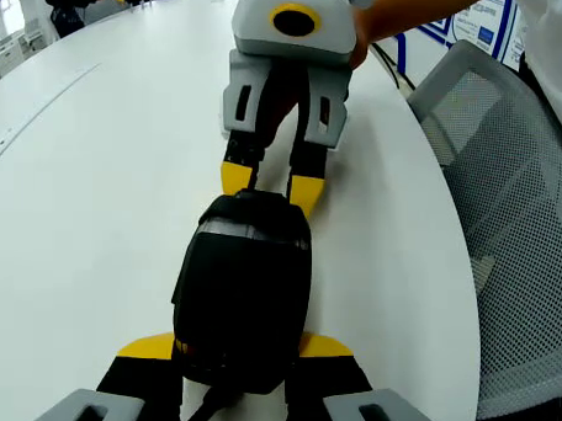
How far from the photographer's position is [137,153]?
21.9 centimetres

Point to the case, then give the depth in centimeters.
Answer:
[240,283], 7.1 centimeters

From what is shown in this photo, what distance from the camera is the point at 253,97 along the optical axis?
16.4 cm

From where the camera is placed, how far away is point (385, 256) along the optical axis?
7.28 inches

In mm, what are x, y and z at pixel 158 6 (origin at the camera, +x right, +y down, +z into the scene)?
(-555, -1020, 883)

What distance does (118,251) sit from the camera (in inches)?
6.19

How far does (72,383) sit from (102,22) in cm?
135.3

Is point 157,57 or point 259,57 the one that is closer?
point 259,57

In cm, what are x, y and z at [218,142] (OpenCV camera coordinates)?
(-5.9, -6.6, 24.0)

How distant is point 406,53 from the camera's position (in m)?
2.279

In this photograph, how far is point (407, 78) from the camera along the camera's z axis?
93.08 inches

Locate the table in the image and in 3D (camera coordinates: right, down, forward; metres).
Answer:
(130,57), at (-0.291, -0.315, 0.392)

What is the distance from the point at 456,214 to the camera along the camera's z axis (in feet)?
0.739

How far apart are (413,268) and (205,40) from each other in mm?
563

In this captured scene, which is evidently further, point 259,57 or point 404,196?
point 404,196

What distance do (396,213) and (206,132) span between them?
0.645ft

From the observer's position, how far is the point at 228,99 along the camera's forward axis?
0.541 ft

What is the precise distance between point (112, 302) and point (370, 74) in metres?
0.500
